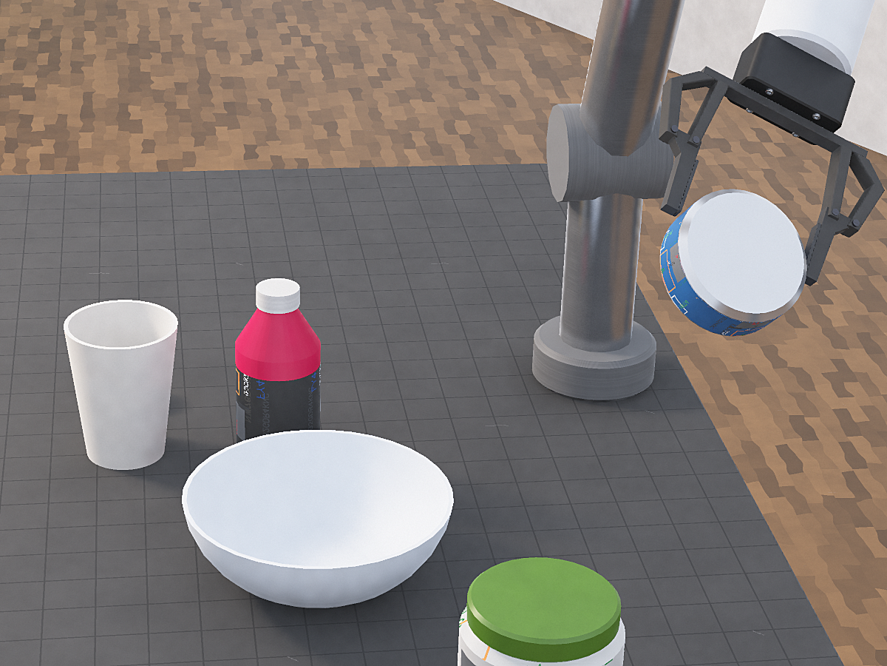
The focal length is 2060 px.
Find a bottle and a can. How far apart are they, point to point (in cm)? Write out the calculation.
Bottle: pixel (277, 365), depth ≈ 141.2 cm
Can: pixel (732, 263), depth ≈ 122.1 cm
Offset in the image plane ≈ 29.3 cm
Depth offset = 141.2 − 122.1 = 19.1 cm
Straight-line distance = √(offset in the image plane² + depth offset²) = √(29.3² + 19.1²) = 35.0 cm
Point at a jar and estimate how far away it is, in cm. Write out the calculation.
Position in the image: (541, 616)
Opposite edges: (463, 611), (620, 611)
Size in pixels = 620 − 463 = 157 px
Actual size ≈ 8.3 cm
Depth = focal length × actual size / size in pixels = 2060 × 8.3 / 157 = 108.9 cm
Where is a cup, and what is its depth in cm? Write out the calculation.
Position in the image: (123, 379)
Opposite edges: (116, 300), (146, 465)
Size in pixels = √((146 − 116)² + (465 − 300)²) = 168 px
Actual size ≈ 12.1 cm
Depth = focal length × actual size / size in pixels = 2060 × 12.1 / 168 = 148.4 cm
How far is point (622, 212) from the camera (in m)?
1.537
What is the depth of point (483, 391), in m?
1.596
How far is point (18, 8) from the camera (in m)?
4.678
